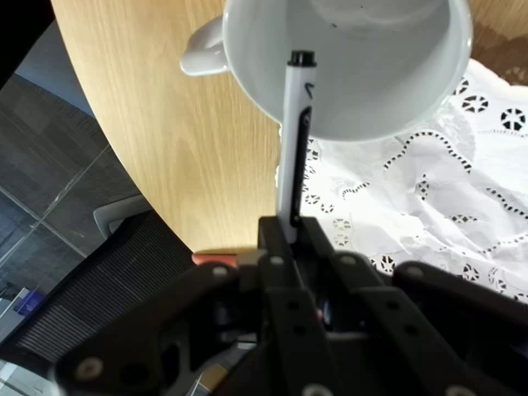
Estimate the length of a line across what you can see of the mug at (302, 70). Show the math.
Physical size: about 12.1 cm
Opposite edges: (182, 70), (464, 70)
Apparent size = 464 - 182 = 282 px
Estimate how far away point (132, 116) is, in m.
0.390
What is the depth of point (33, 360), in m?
0.838
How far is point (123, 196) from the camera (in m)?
2.100
